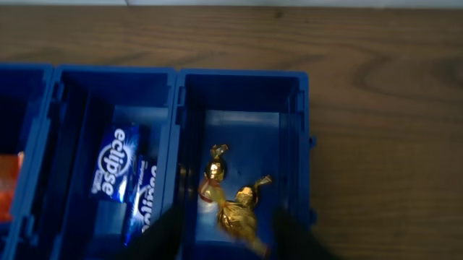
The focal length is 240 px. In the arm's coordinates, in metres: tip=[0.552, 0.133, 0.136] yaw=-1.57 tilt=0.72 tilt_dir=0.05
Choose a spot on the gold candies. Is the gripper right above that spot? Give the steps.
Gold candies: pixel (239, 206)
Spot straight below the gripper: (236, 194)
Gap right in the picture ≈ 0.003 m
Gap up in the picture ≈ -0.010 m
Picture right, in the arm's axes = (cos(yaw), sin(yaw)) = (cos(-1.57), sin(-1.57)) = (0.001, -1.000)
Picture up, in the arm's axes = (-sin(yaw), cos(yaw)) = (1.000, 0.001)
Move = gap right × picture right + gap up × picture up = 0.003 × (0.001, -1.000) + (-0.010) × (1.000, 0.001) = (-0.010, -0.003) m
Target = tip + move = (0.552, 0.133) + (-0.010, -0.003) = (0.542, 0.130) m
Length of the move = √((-0.010)² + (-0.003)²) = 0.010 m
Lined up (within 0.02 m)? 0.010 < 0.02, so yes
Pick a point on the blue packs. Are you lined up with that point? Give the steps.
Blue packs: pixel (116, 170)
Spot straight below the gripper: (236, 194)
Gap right in the picture ≈ -0.114 m
Gap up in the picture ≈ 0.020 m
Picture right, in the arm's axes = (cos(yaw), sin(yaw)) = (cos(-1.57), sin(-1.57)) = (0.001, -1.000)
Picture up, in the arm's axes = (-sin(yaw), cos(yaw)) = (1.000, 0.001)
Move = gap right × picture right + gap up × picture up = -0.114 × (0.001, -1.000) + 0.020 × (1.000, 0.001) = (0.020, 0.114) m
Target = tip + move = (0.552, 0.133) + (0.020, 0.114) = (0.572, 0.247) m
Length of the move = √(0.020² + 0.114²) = 0.116 m
Lined up (within 0.02 m)? 0.116 ≥ 0.02, so no
